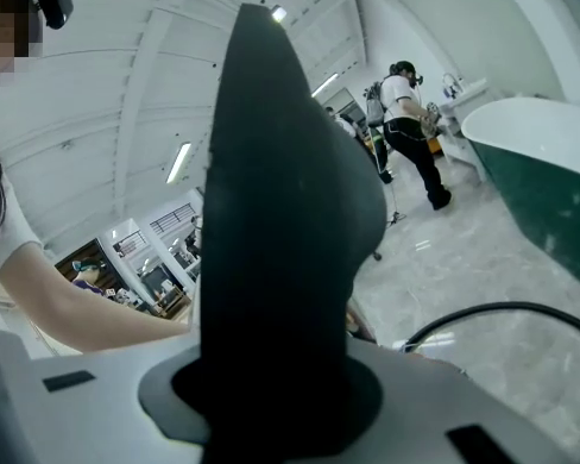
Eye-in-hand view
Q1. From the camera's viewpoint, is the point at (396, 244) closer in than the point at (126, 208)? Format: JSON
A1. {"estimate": true}

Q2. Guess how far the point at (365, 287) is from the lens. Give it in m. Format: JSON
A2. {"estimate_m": 1.32}

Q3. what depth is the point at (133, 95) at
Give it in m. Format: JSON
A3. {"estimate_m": 1.18}

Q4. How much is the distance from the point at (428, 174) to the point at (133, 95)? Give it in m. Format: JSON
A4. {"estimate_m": 3.01}

